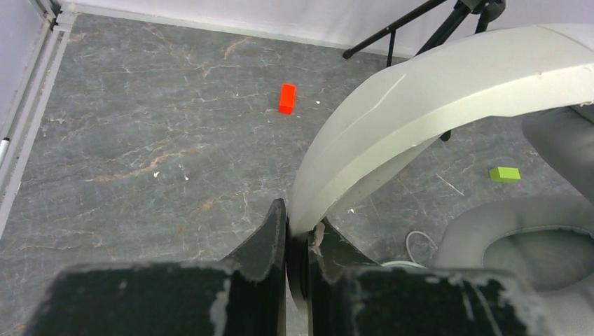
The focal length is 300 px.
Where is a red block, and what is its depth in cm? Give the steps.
Position in the image: (287, 89)
Endpoints: (285, 113), (289, 84)
Size in pixels = √((289 - 285)² + (113 - 84)²) = 29 px
Actual size ≈ 5.6 cm
Depth = focal length · actual size / size in pixels = 300 · 5.6 / 29 = 57.9 cm
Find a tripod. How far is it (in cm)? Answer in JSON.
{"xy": [492, 14], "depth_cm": 35.0}
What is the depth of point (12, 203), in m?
0.428
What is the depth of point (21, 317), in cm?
38.5
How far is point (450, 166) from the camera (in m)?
0.616
